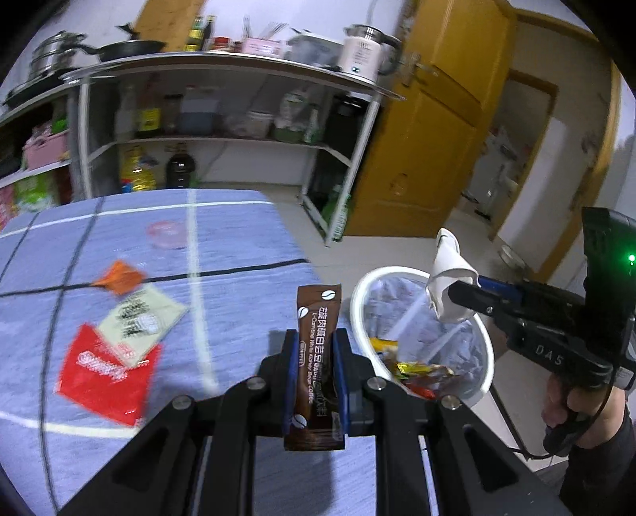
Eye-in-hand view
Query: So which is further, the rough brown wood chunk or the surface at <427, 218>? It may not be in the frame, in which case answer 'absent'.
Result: absent
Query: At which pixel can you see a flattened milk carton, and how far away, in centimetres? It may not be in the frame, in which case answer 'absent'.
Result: absent
Query: Give the depth of the orange wrapper located at <121, 278> relative to the camera. It may not be in the frame, in which case answer 'absent'.
Result: Around 20 centimeters
Query: Is the cream packet nearer to the camera than the surface at <175, 149>, or the other way round? It may not be in the frame, in which case answer 'absent'.
Result: The cream packet
Query: Find a brown coffee sachet. Give the pixel, then the depth in centimetres. It may not be in the frame, in which case answer 'absent'.
Result: <317, 357>, 11 centimeters
Query: What depth does the camera see the blue checked worktop located at <223, 246> at? It may not be in the frame, in which case answer 'absent'.
Result: Around 28 centimeters
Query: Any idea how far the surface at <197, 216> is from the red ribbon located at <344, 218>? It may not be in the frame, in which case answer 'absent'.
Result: absent
